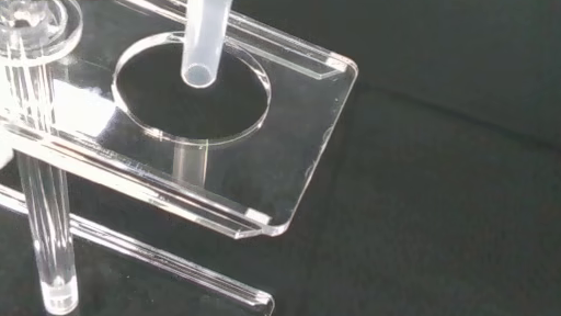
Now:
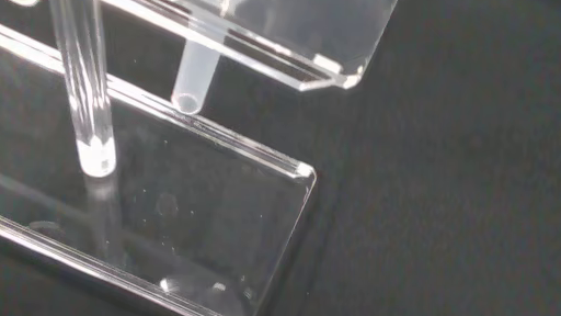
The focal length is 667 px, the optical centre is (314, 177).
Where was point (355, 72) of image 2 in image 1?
[281, 223]
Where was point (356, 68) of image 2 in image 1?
[282, 219]
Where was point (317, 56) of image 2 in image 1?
[249, 210]
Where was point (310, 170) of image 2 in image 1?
[268, 297]
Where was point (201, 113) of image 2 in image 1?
[163, 247]
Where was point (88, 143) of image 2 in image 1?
[50, 283]
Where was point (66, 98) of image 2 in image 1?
[30, 239]
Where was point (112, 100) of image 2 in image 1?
[75, 239]
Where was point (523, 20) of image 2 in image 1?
[463, 147]
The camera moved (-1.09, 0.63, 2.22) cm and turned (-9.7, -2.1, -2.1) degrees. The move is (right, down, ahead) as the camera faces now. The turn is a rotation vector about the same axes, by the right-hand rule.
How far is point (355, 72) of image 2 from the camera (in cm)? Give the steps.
Match in image 1: (281, 223)
Lens distortion: small
With the camera's turn undone = (281, 223) rotated by (9.7, 2.1, 2.1) degrees = (306, 109)
Parallax in x = 306 - 355 = -49 px
Pixels from centre = 306 - 314 = -8 px
Depth = (focal length * move right - pixels from centre * move ahead) / parallax = (667 * (-1.09) - (-8) * 2.22) / (-49) = (-727.03 - (-17.76)) / (-49) = -709.27 / (-49) = 14.5 cm
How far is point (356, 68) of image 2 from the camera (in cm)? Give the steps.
Match in image 1: (282, 219)
Lens distortion: small
With the camera's turn undone = (282, 219) rotated by (9.7, 2.1, 2.1) degrees = (307, 105)
Parallax in x = 307 - 356 = -49 px
Pixels from centre = 307 - 314 = -7 px
Depth = (focal length * move right - pixels from centre * move ahead) / parallax = (667 * (-1.09) - (-7) * 2.22) / (-49) = (-727.03 - (-15.54)) / (-49) = -711.49 / (-49) = 14.5 cm
